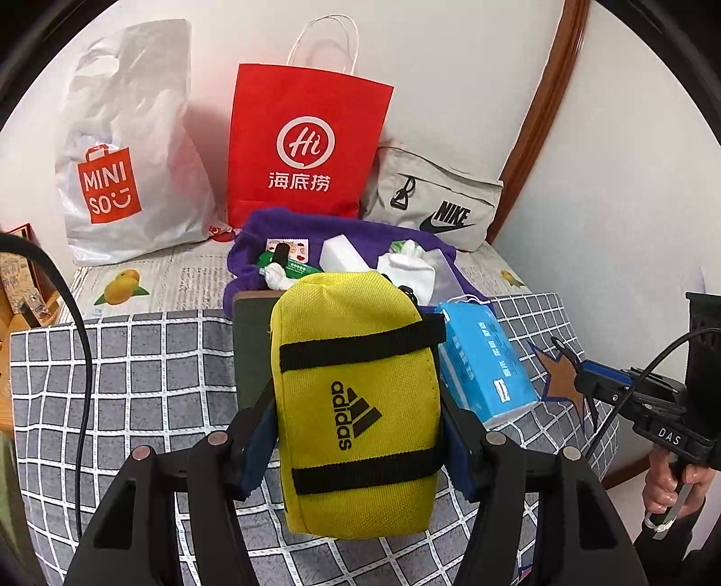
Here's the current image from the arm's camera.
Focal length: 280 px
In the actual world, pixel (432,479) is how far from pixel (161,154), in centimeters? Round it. About 37 centimeters.
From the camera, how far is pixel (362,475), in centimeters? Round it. That's 8 centimeters.
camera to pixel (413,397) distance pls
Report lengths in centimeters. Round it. I'd estimate 9 centimeters.
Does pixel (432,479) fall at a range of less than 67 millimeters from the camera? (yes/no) No
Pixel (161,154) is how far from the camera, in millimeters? Looks like 217 millimeters.
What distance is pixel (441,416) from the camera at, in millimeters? Pixel (441,416) sits about 92 millimeters away.
